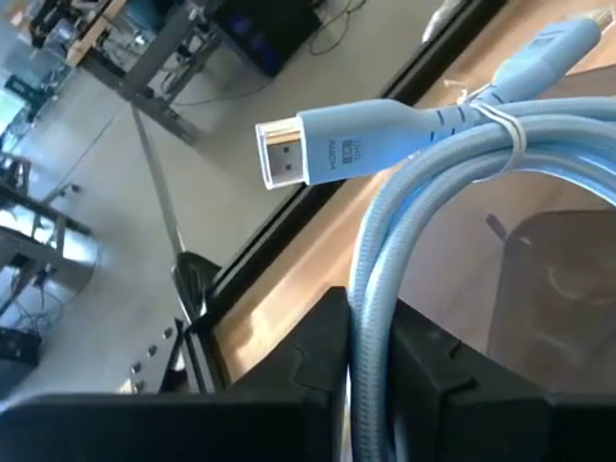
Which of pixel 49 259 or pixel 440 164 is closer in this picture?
pixel 440 164

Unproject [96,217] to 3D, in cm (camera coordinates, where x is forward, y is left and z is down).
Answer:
(325.9, 163.3, -10.4)

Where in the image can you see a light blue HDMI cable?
(511,128)

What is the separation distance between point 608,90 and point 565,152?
0.167 m

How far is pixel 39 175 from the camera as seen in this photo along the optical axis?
3.998 m

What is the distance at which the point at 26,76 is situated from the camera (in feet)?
13.532

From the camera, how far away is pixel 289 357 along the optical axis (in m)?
0.069

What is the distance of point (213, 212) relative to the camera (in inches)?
86.13

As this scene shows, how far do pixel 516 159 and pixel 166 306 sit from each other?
2117 mm

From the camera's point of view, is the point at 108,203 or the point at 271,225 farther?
the point at 108,203

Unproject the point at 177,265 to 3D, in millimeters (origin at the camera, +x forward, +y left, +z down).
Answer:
(351, 109, 28)

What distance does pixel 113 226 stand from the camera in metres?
2.971

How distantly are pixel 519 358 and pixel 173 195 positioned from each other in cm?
258.8

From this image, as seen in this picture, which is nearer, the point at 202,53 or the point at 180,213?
the point at 180,213

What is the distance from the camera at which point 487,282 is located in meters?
0.212

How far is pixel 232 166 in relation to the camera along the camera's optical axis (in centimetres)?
228.2

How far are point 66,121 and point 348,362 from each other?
4.974 m

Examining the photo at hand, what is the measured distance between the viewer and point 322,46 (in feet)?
7.454
